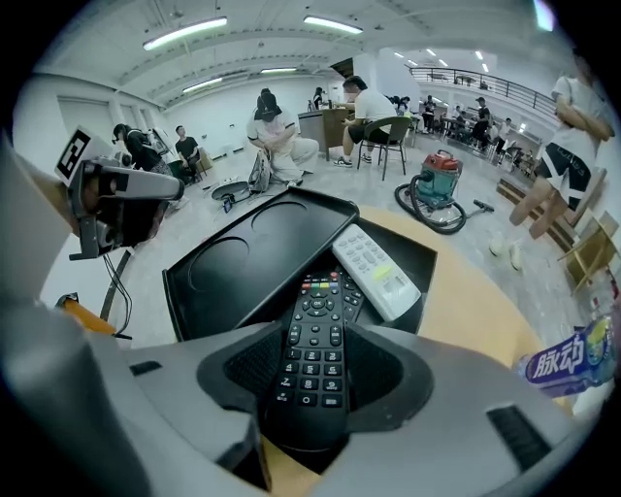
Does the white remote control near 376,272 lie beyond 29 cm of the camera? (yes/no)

No

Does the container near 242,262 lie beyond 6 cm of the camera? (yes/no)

Yes

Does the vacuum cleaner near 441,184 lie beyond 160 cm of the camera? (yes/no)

No

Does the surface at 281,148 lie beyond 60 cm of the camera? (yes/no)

Yes

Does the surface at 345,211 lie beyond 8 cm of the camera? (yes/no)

Yes

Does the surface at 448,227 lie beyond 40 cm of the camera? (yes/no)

Yes

